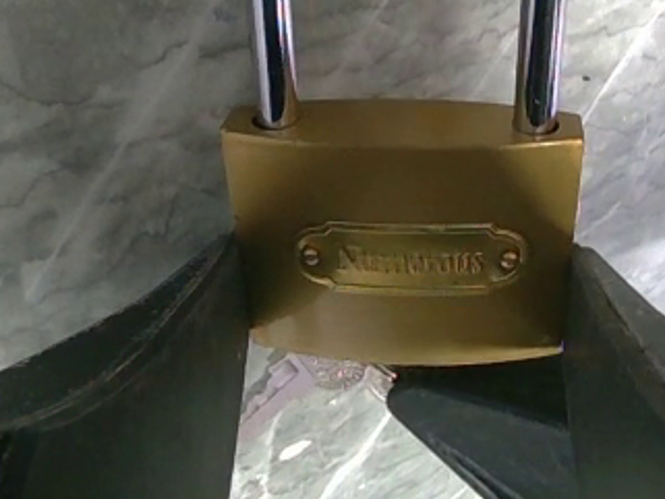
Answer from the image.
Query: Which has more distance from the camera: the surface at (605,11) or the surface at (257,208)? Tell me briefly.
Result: The surface at (605,11) is farther.
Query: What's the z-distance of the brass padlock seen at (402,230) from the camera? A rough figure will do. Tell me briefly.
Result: About 13 cm from the camera.
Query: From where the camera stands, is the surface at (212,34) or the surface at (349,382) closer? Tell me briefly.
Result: The surface at (212,34), by the look of it.
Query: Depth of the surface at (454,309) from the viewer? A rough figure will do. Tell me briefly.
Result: 14 cm, roughly.
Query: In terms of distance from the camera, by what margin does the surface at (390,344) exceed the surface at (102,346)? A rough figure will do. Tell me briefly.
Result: Just about 4 cm.
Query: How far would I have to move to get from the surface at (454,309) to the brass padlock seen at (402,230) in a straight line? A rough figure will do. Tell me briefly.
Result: Just about 2 cm.
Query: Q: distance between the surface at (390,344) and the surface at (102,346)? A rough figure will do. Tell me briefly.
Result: Estimated: 6 cm.
